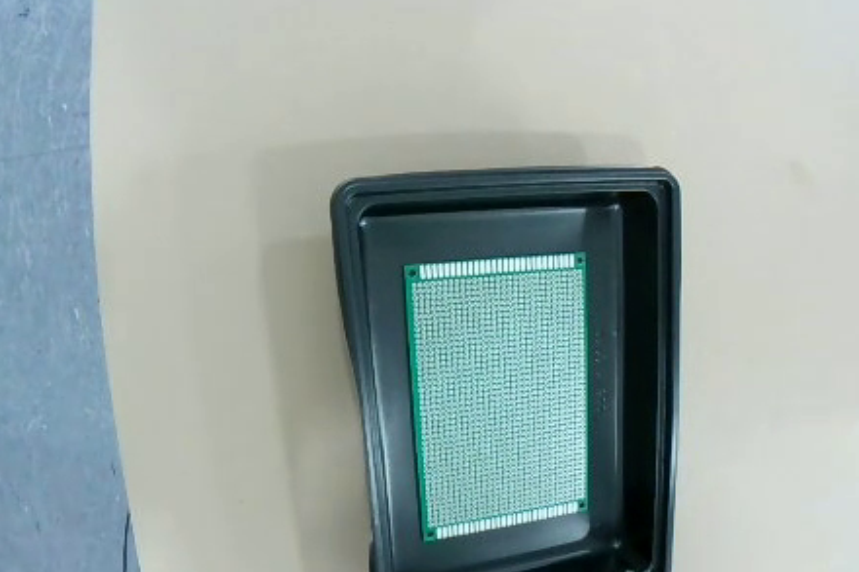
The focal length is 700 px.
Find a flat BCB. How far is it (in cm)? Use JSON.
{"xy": [502, 397], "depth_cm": 29.6}
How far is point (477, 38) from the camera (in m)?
0.263
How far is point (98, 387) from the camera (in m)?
1.085
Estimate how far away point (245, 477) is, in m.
0.277
